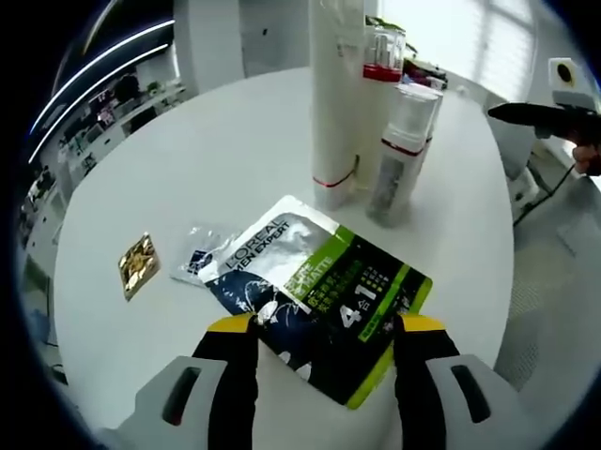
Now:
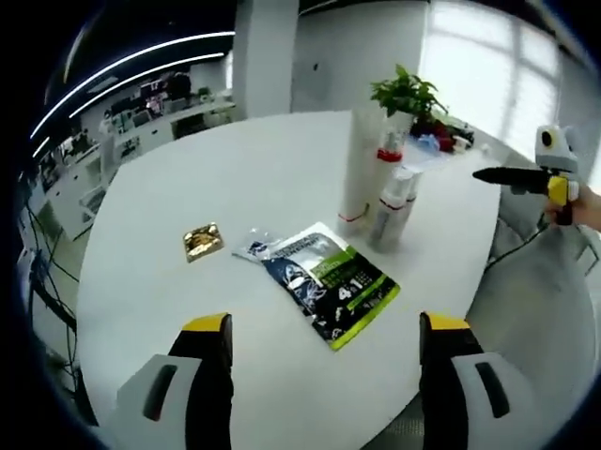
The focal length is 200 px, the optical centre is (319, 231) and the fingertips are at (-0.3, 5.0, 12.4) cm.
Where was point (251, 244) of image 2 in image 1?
[191, 257]
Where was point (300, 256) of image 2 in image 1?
[265, 262]
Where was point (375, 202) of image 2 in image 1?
[372, 150]
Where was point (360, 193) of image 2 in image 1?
[346, 137]
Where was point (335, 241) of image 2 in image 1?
[317, 222]
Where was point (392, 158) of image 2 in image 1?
[387, 77]
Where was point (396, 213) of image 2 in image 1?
[413, 161]
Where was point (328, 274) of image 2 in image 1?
[316, 286]
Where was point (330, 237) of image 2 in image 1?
[307, 217]
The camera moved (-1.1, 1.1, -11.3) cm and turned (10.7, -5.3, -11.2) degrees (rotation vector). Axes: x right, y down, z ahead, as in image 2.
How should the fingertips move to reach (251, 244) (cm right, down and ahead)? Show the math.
Match in image 1: (191, 257)
Lens distortion: too large to triangulate
Depth by eye ≈ 27.8 cm
Right of the camera ≈ -9.9 cm
Down from the camera ≈ 2.0 cm
Offset = (right, down, depth) - fingertips = (-9.9, 2.0, 27.8) - (-0.3, 5.0, 12.4) = (-9.6, -3.0, 15.4) cm
Is that point where the fingertips would close? no
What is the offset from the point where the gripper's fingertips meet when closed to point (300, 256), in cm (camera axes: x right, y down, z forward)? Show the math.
Match in image 1: (265, 262)
Lens distortion: small
With the camera's turn undone = (265, 262) rotated by (-10.7, 5.3, 11.2) degrees = (274, 291)
Disparity in y = 291 - 256 = 35 px
Pixels from centre = 291 - 231 = 60 px
Depth = (focal length × move down - pixels from centre × move ahead) / disparity = (200 × 1.1 - 60 × (-11.3)) / 35 = (220 - (-678)) / 35 = 898 / 35 = 25.7 cm
Right of the camera = (x - centre x) × depth / focal length = (300 - 319) × 25.7 / 200 = -2.4 cm
Down from the camera = (y - centre y) × depth / focal length = (256 - 231) × 25.7 / 200 = 3.2 cm
Offset = (right, down, depth) - fingertips = (-2.4, 3.2, 25.7) - (-0.3, 5.0, 12.4) = (-2.1, -1.8, 13.3) cm
Is that point where the fingertips would close? no
